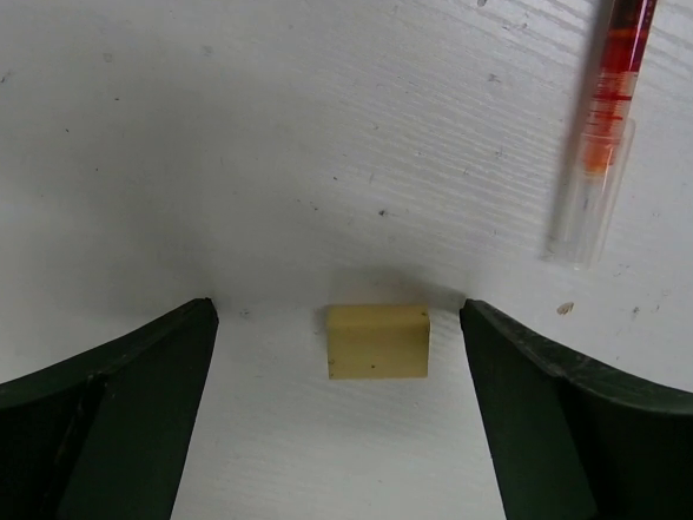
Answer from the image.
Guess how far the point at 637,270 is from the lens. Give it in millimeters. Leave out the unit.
147
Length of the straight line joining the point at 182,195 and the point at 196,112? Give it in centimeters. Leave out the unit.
2.5
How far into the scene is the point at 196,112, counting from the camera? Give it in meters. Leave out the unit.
0.129
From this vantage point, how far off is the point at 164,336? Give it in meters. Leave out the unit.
0.111
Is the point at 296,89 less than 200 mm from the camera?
yes
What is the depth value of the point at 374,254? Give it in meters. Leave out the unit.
0.145
